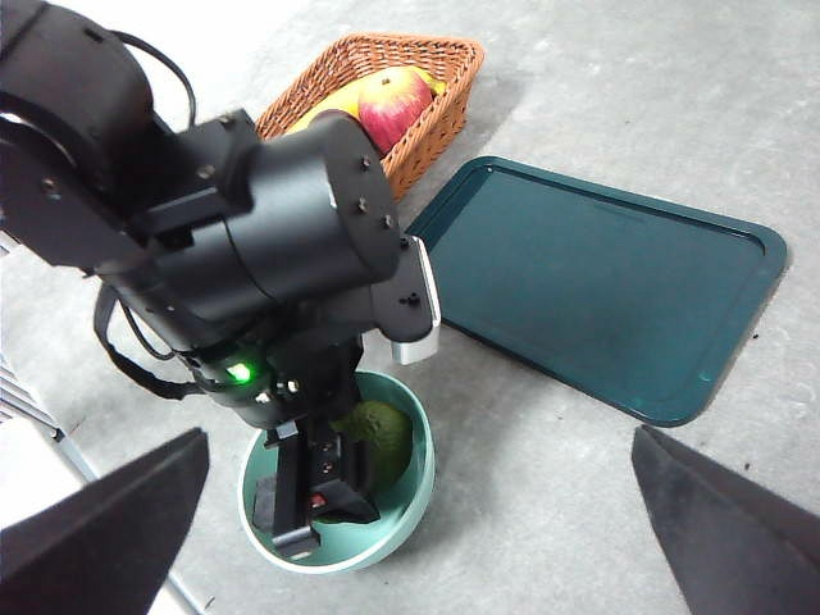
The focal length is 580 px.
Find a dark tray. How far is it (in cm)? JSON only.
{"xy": [628, 295], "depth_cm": 40.0}
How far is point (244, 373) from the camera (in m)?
0.25
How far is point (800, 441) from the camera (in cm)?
31.8
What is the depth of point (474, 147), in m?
0.55
